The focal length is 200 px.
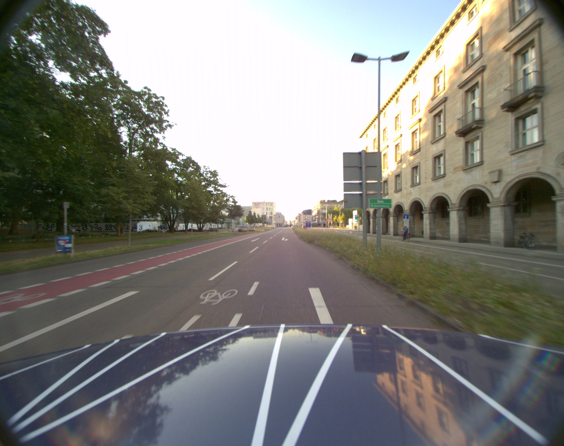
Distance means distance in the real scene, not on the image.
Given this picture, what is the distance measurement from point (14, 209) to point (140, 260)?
1139 cm

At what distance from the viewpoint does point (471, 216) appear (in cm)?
2007

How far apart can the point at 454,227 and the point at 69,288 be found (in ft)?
82.2

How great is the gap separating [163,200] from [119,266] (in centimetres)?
1614

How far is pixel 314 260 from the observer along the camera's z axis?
9.15 meters

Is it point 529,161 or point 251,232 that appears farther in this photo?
point 251,232

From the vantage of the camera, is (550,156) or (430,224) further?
(430,224)

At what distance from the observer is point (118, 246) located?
16.8 m

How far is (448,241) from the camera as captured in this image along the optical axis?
64.2 feet

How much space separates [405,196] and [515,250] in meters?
13.6

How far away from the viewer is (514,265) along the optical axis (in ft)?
29.1

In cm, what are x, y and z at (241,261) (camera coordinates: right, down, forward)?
(-203, 173, 965)

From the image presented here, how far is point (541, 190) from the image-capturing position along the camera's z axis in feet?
47.4

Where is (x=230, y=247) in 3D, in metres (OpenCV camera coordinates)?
(-4.25, 1.76, 16.06)

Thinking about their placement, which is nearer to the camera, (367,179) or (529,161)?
(367,179)

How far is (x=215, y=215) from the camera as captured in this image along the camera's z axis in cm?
3311

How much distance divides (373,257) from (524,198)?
21.1 m

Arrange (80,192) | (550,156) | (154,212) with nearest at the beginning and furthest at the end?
(550,156)
(80,192)
(154,212)

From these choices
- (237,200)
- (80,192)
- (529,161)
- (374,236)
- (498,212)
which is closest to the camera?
(529,161)

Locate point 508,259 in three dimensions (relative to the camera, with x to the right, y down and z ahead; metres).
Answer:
(12.00, 1.82, 10.52)

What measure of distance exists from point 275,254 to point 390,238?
67.1 ft

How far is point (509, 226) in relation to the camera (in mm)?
13834

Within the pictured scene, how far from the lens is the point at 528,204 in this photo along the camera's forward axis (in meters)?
15.2
